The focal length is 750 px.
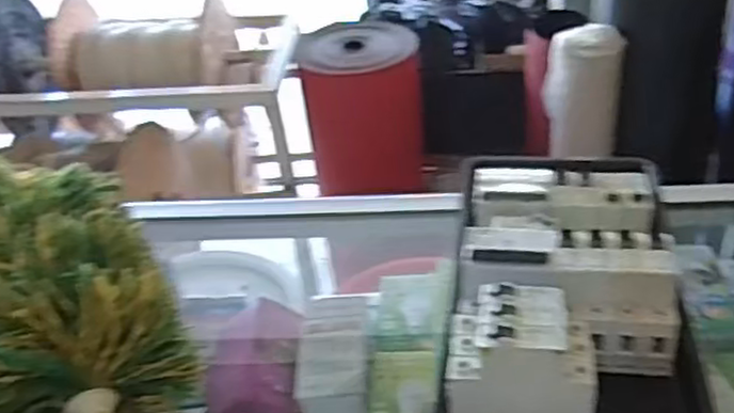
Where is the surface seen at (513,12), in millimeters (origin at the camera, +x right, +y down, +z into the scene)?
(354, -465, 1808)

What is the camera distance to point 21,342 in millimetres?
474

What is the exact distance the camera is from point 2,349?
453mm

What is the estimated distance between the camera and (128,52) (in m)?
1.50

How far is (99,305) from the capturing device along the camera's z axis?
466mm

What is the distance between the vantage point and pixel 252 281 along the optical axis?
115.5cm

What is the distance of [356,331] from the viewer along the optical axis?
64.1 centimetres

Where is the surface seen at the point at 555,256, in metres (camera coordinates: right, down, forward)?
(0.112, 0.030, 0.437)

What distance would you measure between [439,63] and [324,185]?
0.39 metres

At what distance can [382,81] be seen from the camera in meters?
1.61

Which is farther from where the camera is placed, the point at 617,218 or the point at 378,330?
the point at 378,330

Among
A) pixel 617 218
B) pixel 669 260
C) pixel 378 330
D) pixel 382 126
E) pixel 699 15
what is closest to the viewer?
pixel 669 260

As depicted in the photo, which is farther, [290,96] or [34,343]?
[290,96]

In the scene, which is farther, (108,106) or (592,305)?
(108,106)

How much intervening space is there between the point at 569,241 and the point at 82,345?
0.30m

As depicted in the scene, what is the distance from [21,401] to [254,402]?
196 millimetres

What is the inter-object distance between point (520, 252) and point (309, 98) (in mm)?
1167

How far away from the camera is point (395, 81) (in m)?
1.61

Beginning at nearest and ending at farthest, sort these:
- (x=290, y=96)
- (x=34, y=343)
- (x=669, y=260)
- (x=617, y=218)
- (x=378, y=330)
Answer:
(x=669, y=260) < (x=34, y=343) < (x=617, y=218) < (x=378, y=330) < (x=290, y=96)

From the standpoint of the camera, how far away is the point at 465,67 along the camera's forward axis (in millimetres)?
1739

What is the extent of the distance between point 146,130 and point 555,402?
1.23m

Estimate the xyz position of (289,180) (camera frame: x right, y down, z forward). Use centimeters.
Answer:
(-14.3, -4.8, 146.6)

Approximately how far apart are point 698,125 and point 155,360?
1.43 metres
